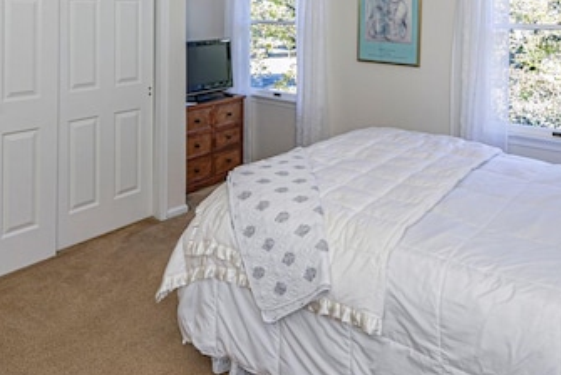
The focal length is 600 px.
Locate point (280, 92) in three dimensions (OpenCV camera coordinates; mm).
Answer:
(-3, -830, 5211)

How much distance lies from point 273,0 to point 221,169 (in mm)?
1532

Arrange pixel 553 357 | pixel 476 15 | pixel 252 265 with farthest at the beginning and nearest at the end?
pixel 476 15, pixel 252 265, pixel 553 357

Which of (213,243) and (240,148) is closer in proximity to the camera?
(213,243)

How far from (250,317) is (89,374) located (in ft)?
2.61

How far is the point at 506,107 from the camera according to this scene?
379cm

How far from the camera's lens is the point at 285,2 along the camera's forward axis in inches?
198

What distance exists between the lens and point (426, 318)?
184cm

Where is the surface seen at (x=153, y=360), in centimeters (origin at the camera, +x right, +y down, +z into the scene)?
(-56, 75, 267)

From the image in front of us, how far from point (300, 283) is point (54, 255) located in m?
2.22

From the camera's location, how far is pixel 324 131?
478cm

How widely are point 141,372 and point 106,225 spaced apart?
169 centimetres

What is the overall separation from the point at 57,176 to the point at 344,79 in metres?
2.23

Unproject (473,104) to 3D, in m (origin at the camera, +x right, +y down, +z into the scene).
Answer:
(1.22, -0.53, 3.84)

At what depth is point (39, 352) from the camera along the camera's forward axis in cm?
272

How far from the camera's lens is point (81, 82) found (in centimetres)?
372

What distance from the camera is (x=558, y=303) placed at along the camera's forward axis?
5.43 ft

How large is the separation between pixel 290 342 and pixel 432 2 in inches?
108

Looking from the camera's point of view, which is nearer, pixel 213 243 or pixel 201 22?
pixel 213 243

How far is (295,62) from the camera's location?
16.6 ft

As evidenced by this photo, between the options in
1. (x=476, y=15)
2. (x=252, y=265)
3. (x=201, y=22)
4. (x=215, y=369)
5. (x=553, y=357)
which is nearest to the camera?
(x=553, y=357)

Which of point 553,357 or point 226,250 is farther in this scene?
point 226,250

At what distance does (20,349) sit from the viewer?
274 centimetres
